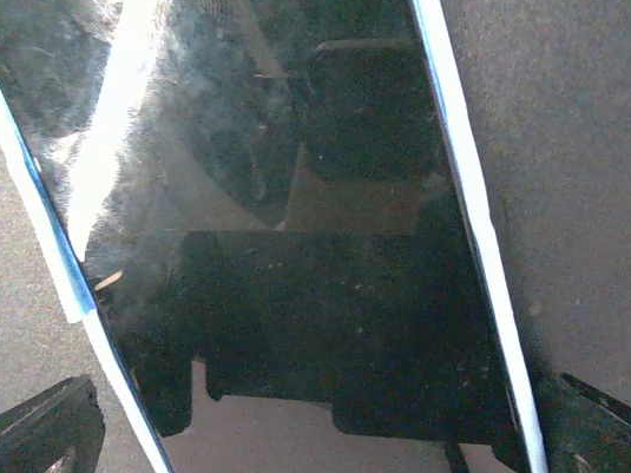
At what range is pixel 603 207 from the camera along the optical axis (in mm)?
85

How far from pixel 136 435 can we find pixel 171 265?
0.044 meters

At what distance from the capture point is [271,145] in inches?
3.38

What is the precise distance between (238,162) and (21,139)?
0.144 ft

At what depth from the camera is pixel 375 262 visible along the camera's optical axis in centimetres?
9.0

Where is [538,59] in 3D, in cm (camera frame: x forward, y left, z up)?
(8.0, -3.8, 3.0)

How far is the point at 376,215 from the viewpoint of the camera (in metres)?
0.087

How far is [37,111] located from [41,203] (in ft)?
0.059

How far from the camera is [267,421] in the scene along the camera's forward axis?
10.1 cm

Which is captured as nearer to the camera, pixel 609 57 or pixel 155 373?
pixel 609 57

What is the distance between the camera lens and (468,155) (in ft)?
0.273

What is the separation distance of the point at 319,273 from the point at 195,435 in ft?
0.161

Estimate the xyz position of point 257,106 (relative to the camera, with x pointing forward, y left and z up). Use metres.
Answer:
(0.084, 0.011, 0.024)

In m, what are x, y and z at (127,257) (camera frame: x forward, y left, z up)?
(0.093, 0.038, -0.004)

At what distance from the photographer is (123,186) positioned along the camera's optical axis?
90mm

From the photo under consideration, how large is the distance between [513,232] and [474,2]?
0.041m

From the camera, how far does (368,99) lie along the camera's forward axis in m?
0.082

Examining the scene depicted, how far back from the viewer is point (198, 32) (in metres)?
0.082

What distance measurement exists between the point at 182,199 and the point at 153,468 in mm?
65
